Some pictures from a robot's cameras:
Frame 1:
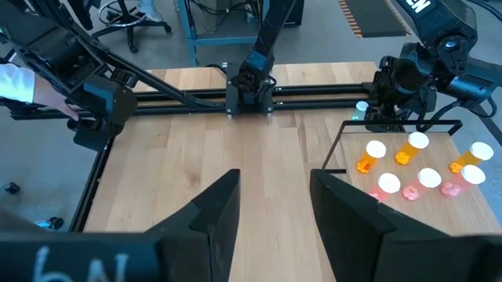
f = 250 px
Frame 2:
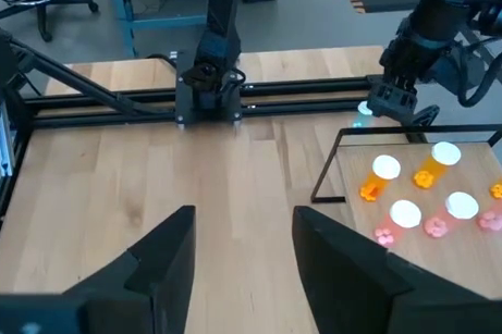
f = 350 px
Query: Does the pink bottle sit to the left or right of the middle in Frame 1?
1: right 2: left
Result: 1
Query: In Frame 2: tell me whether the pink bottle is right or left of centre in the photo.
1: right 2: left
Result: 1
